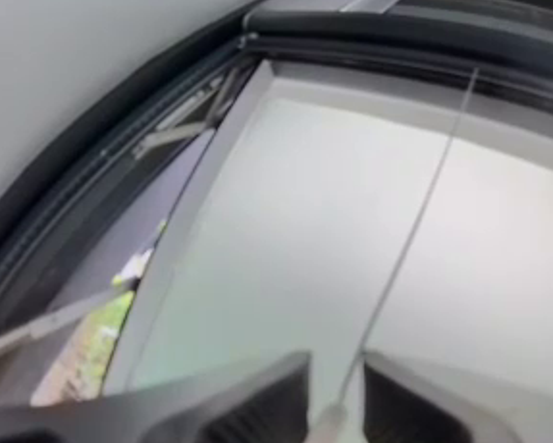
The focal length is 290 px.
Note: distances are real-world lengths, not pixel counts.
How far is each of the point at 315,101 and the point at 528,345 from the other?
1.660ft

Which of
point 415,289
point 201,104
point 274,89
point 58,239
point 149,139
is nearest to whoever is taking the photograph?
point 415,289

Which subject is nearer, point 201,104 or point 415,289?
point 415,289

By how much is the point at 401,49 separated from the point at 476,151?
18.2 centimetres

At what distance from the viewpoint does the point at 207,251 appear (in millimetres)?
510

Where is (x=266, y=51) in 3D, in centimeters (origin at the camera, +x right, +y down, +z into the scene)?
(-2.5, -30.1, 47.2)

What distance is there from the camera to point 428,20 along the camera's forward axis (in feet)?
1.008

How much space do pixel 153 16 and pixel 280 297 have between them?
19.59 inches

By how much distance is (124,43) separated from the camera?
40.2 cm

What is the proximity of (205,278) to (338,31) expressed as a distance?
17.88 inches

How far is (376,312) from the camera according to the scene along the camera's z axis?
0.354 m

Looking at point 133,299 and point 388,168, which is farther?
point 133,299

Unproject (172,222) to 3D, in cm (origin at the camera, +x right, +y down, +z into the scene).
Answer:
(-18.2, 0.2, 50.4)

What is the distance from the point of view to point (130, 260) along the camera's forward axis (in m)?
0.525

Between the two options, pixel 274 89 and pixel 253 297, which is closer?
pixel 253 297

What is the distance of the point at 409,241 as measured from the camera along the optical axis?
360 millimetres

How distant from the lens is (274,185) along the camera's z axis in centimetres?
48.3

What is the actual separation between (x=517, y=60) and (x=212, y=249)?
53.2cm

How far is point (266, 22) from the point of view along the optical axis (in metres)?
0.463

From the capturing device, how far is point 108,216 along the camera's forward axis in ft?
1.503

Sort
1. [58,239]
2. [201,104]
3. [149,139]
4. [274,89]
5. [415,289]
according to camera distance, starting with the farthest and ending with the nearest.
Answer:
[274,89], [201,104], [149,139], [58,239], [415,289]

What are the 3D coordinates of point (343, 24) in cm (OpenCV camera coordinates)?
(9.4, -30.2, 38.1)

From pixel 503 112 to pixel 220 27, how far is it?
492 mm
